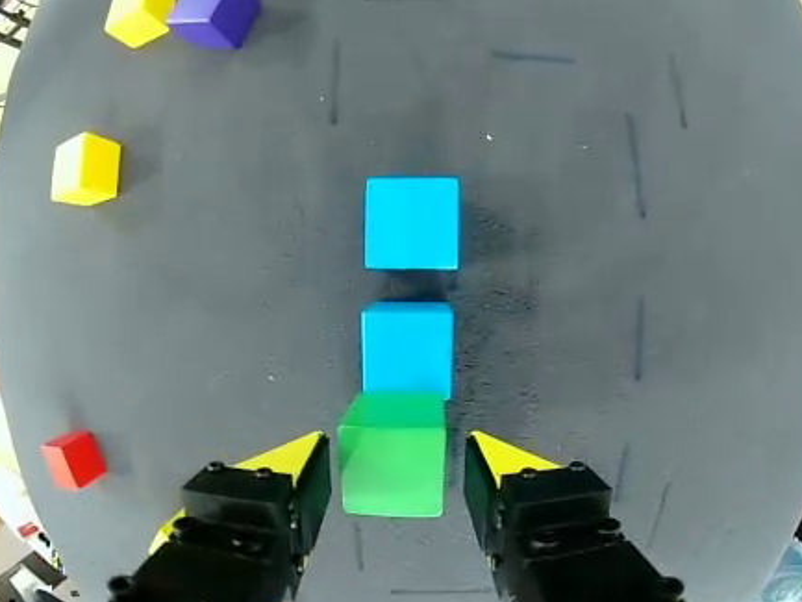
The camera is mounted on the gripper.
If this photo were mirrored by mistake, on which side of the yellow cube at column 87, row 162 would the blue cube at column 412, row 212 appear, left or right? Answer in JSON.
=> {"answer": "left"}
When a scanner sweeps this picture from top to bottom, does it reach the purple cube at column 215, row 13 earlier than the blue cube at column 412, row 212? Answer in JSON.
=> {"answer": "yes"}
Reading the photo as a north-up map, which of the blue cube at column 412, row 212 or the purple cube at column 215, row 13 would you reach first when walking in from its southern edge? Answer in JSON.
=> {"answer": "the blue cube"}
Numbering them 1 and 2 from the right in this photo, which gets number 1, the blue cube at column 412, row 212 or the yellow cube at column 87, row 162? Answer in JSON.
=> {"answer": "the blue cube"}
